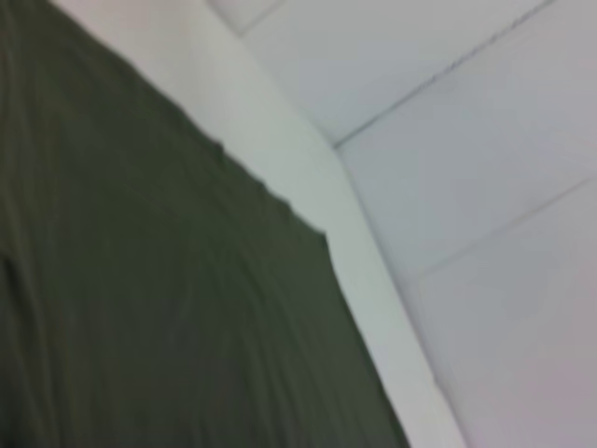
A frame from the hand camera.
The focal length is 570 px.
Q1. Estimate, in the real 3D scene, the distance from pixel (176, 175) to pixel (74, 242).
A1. ~172 millimetres

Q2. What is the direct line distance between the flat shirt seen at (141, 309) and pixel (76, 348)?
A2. Best guess: 66 millimetres.

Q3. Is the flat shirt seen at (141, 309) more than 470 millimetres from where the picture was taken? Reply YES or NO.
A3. NO

